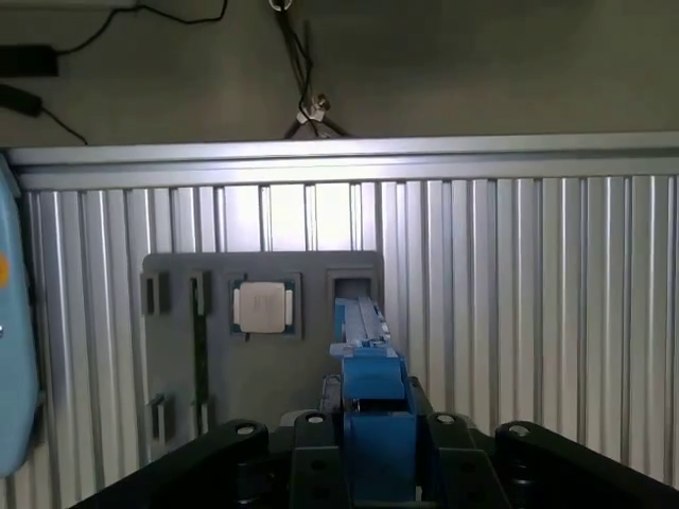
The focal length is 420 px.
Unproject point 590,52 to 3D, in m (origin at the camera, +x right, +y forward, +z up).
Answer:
(0.719, 1.179, 0.592)

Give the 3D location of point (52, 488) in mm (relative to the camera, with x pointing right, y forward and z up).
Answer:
(-258, 372, -206)

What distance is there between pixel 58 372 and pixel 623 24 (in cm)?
154.2

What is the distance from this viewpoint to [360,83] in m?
1.167

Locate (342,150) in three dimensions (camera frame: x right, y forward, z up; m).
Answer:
(0.003, 0.360, 0.094)

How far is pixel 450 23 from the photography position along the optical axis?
3.831ft

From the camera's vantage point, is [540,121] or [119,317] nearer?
[119,317]

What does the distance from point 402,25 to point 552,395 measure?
1112mm

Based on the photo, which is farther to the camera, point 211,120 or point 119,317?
point 211,120

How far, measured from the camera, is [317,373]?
363 millimetres

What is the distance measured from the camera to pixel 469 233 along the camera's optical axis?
0.367 meters

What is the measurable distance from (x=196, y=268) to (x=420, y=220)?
19.7 cm

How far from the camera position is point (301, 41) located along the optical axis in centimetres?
116.5

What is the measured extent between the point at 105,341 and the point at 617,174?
0.475 metres

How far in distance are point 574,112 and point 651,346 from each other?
1.029 metres

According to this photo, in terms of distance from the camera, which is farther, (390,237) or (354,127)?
(354,127)

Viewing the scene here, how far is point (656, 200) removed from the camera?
36.7cm

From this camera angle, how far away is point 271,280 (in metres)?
0.350

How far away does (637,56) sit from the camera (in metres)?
1.180

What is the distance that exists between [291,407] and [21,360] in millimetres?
222

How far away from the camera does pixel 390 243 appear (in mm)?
365
